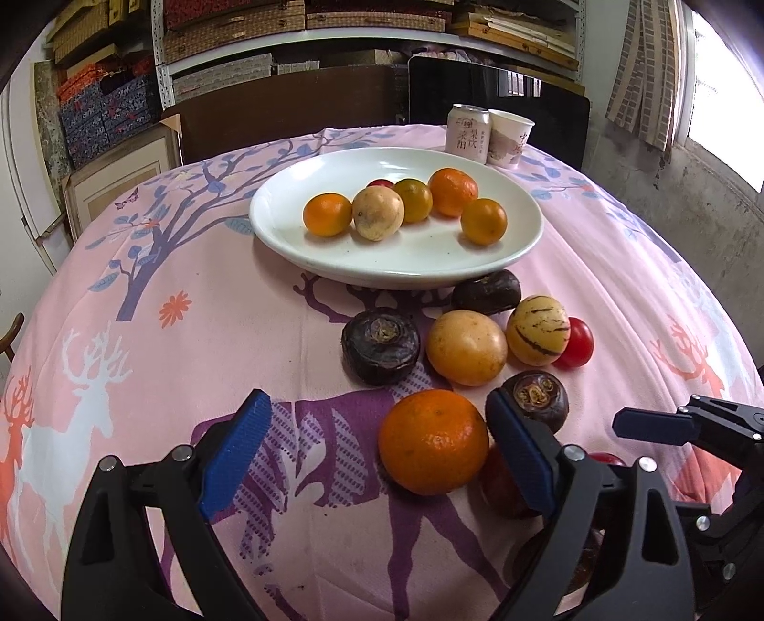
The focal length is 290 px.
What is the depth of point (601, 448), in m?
0.117
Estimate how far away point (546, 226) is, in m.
0.265
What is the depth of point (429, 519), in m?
0.105
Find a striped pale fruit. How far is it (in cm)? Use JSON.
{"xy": [539, 326], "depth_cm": 13.7}
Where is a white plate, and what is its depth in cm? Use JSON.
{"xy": [428, 255], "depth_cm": 21.4}
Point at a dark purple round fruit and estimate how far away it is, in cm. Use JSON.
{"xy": [380, 341], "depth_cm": 14.4}
